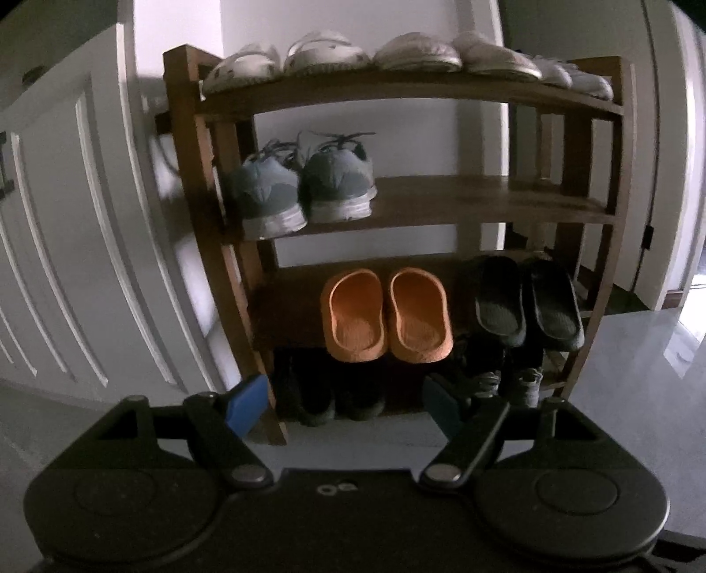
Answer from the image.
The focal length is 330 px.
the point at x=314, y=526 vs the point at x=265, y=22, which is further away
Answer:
point at x=265, y=22
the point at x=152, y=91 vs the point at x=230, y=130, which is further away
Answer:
point at x=230, y=130
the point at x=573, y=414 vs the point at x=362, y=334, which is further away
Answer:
point at x=362, y=334
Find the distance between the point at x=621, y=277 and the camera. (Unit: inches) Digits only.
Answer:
39.7
